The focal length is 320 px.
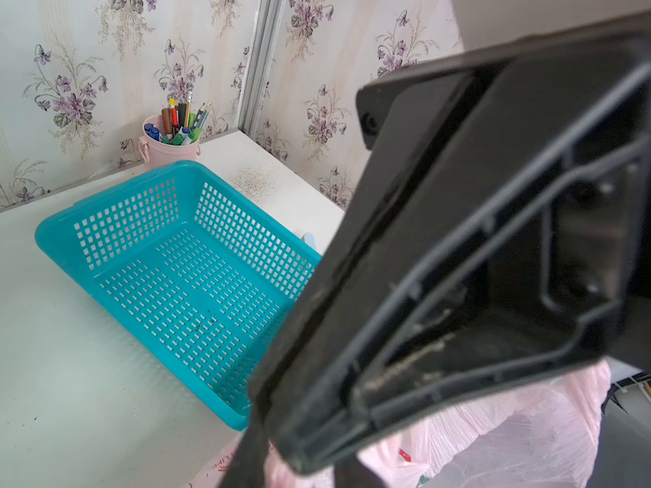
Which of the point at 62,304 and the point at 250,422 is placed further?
the point at 62,304

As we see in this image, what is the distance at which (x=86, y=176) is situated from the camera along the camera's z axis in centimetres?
57.9

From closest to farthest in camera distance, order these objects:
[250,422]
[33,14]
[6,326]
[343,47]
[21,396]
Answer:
[250,422]
[21,396]
[6,326]
[33,14]
[343,47]

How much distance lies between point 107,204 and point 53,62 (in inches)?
8.86

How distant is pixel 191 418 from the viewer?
387 millimetres

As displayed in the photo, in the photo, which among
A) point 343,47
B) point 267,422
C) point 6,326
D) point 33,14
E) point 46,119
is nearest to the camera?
point 267,422

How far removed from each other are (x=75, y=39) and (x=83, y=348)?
422mm

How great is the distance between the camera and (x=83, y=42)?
46.3cm

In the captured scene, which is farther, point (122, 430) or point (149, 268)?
point (149, 268)

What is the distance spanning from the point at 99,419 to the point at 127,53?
53.6 cm

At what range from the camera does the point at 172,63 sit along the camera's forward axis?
615 millimetres

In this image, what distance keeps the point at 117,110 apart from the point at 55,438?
0.50 metres

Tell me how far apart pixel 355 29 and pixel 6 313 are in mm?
753

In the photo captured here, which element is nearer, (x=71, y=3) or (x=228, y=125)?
(x=71, y=3)

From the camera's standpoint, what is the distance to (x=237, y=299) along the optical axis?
51.2 cm

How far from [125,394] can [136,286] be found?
0.15 m

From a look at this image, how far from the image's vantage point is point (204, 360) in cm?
43.5

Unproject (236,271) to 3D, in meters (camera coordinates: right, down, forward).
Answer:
(-0.158, 0.045, 0.548)

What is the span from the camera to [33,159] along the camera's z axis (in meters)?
0.48

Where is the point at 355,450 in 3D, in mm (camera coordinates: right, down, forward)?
(6, 39, 64)

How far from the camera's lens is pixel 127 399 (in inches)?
14.60

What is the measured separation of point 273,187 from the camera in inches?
29.40

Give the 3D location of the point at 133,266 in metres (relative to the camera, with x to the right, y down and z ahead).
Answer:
(-0.303, 0.033, 0.479)
